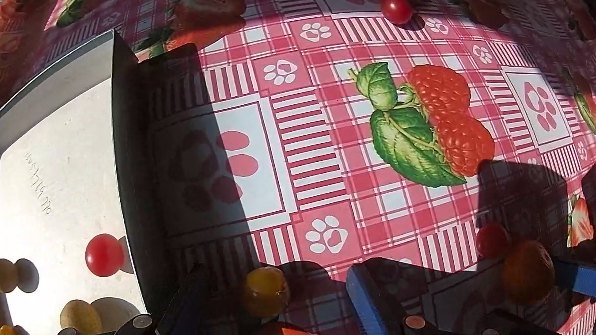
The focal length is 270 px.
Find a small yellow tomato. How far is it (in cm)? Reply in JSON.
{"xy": [265, 291], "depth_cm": 10.7}
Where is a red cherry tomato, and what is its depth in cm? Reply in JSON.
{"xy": [396, 9], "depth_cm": 13.5}
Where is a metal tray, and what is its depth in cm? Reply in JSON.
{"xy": [55, 86], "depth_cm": 12.7}
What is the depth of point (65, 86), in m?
0.132
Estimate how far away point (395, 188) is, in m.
0.129
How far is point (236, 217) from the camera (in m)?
0.131
